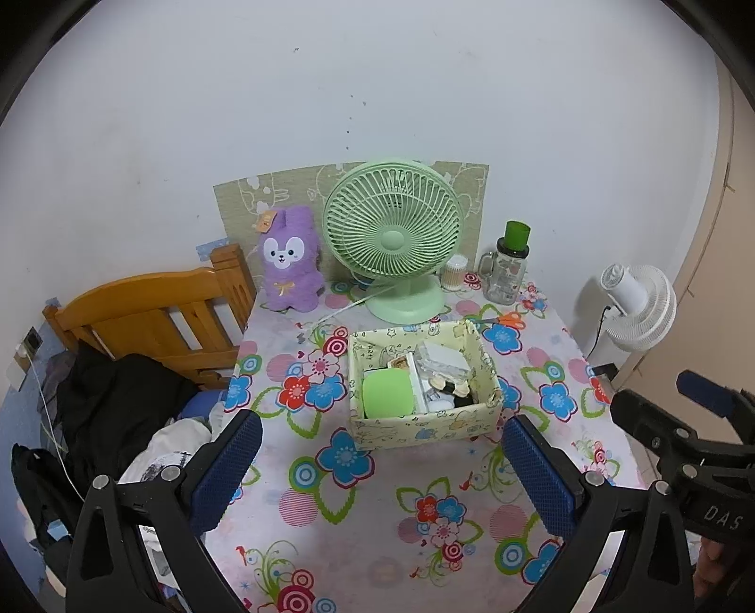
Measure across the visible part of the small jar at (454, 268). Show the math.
Actual size ≈ 8.9 cm
Endpoints: (447, 290), (459, 254)
Size in pixels = √((459 - 447)² + (290 - 254)²) = 38 px
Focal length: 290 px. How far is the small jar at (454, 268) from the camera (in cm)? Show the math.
Depth = focal length · actual size / size in pixels = 290 · 8.9 / 38 = 67.9 cm
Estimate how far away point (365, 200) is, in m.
0.365
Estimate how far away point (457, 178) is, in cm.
54.9
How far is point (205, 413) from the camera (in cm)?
72.5
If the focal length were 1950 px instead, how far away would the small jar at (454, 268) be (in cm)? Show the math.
Depth = focal length · actual size / size in pixels = 1950 · 8.9 / 38 = 456.7 cm
